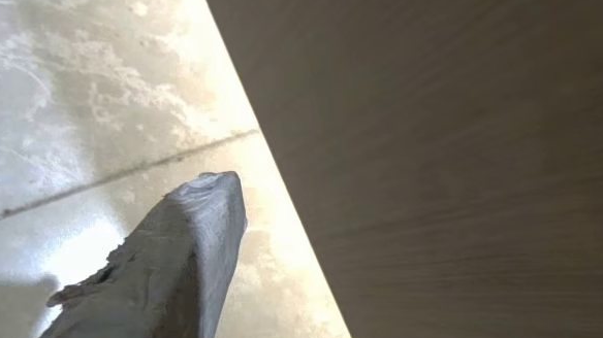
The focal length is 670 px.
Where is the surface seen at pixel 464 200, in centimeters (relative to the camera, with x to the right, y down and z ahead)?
(5.5, 1.1, 21.7)

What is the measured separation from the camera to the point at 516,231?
0.198m

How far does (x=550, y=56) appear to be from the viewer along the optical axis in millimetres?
166

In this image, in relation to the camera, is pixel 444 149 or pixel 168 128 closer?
pixel 444 149

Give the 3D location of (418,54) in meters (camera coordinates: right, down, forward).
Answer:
(0.038, -0.037, 0.215)

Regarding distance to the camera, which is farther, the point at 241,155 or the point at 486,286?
the point at 241,155

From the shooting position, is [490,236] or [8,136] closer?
[490,236]

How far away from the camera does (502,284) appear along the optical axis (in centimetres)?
21.2

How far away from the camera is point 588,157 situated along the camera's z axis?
0.165 metres

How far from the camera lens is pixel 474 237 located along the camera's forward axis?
0.218 meters

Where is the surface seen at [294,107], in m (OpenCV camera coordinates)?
(-0.002, -0.027, 0.312)

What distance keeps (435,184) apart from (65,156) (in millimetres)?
354

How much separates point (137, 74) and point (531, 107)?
410mm

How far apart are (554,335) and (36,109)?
0.422 m

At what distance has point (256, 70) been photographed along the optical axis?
334 mm

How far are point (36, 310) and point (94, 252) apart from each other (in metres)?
0.053

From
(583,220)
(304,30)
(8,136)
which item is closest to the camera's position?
(583,220)

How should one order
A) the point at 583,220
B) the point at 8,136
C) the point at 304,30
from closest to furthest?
the point at 583,220 < the point at 304,30 < the point at 8,136

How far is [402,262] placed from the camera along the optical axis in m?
0.267

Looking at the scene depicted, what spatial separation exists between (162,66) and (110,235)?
0.135 meters

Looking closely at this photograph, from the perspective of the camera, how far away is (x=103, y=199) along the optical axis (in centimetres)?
51.5

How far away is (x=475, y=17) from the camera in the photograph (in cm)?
18.6

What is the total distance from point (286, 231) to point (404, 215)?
0.300 m
